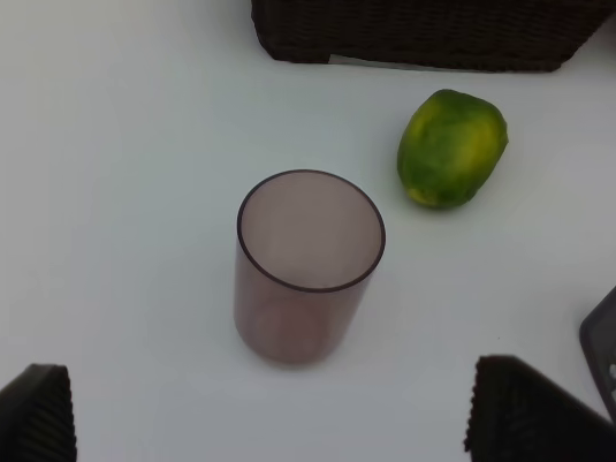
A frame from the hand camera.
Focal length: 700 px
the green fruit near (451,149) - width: 6.0 cm
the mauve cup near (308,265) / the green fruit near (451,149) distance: 12.1 cm
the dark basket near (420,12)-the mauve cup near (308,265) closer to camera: the mauve cup
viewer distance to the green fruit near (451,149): 42.8 cm
